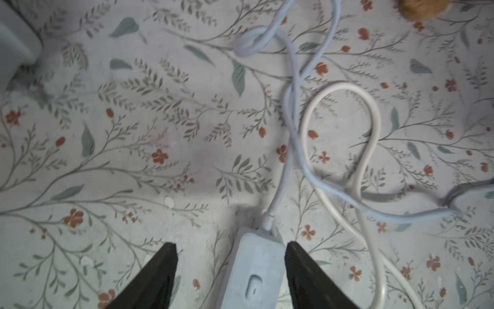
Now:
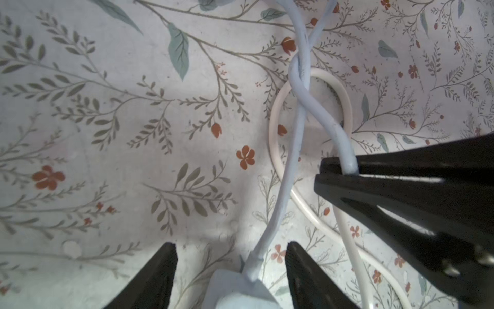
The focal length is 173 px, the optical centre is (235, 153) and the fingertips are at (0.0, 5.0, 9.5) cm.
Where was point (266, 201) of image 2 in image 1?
[298, 188]
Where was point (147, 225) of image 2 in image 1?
[212, 194]
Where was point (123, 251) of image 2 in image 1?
[198, 209]
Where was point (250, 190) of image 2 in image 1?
[285, 178]
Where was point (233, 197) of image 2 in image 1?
[272, 182]
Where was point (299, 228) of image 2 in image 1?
[327, 215]
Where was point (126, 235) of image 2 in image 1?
[200, 198]
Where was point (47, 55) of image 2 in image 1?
[163, 84]
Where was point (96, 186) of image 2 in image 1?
[184, 164]
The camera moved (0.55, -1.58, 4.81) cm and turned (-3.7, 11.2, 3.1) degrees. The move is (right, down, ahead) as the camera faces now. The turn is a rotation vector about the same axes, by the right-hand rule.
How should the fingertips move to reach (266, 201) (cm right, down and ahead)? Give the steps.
Match in image 1: (298, 188)
Lens distortion: small
Without the rotation = (298, 188) rotated by (3.7, -11.2, -3.1) degrees = (263, 173)
Disparity in y = 173 - 201 = -28 px
Pixels from centre = 173 - 153 = 20 px
Depth = (focal length * move down - pixels from centre * move ahead) / disparity = (173 * (-1.58) - 20 * 4.81) / (-28) = (-273.34 - 96.2) / (-28) = -369.54 / (-28) = 13.2 cm
Right of the camera ~ 2.4 cm
Down from the camera ~ 3.4 cm
From the fingertips = (right, down, depth) - fingertips = (2.4, 3.4, 13.2) - (0.0, 5.0, 9.5) = (2.4, -1.6, 3.7) cm
Between the fingers? no
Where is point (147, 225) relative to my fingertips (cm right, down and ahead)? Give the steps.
Match in image 1: (212, 194)
Lens distortion: small
Without the rotation = (212, 194) rotated by (3.7, -11.2, -3.1) degrees = (179, 186)
Disparity in y = 186 - 225 = -39 px
Pixels from centre = 186 - 153 = 33 px
Depth = (focal length * move down - pixels from centre * move ahead) / disparity = (173 * (-1.58) - 33 * 4.81) / (-39) = (-273.34 - 158.73) / (-39) = -432.07 / (-39) = 11.1 cm
Right of the camera ~ -5.6 cm
Down from the camera ~ 4.4 cm
From the fingertips = (right, down, depth) - fingertips = (-5.6, 4.4, 11.1) - (0.0, 5.0, 9.5) = (-5.6, -0.6, 1.6) cm
Between the fingers? no
